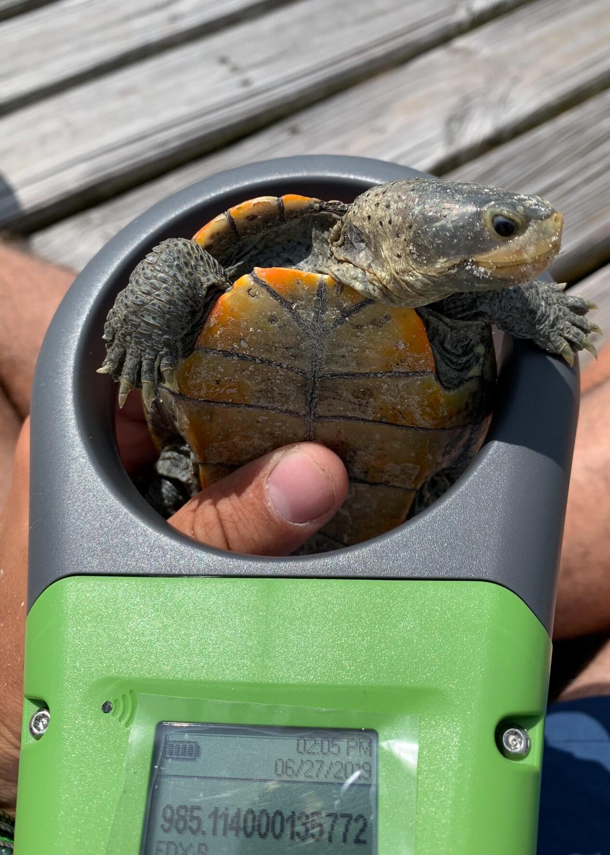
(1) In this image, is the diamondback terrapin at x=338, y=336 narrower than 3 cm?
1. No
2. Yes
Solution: 1.
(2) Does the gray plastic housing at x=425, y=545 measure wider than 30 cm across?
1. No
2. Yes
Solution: 1.
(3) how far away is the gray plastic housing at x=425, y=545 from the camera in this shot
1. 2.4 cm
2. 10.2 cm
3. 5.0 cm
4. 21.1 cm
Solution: 4.
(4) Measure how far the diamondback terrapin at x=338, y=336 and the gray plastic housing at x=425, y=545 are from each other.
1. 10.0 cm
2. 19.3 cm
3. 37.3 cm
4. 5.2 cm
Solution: 4.
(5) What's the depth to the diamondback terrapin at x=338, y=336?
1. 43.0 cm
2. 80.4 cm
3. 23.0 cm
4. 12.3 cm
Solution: 3.
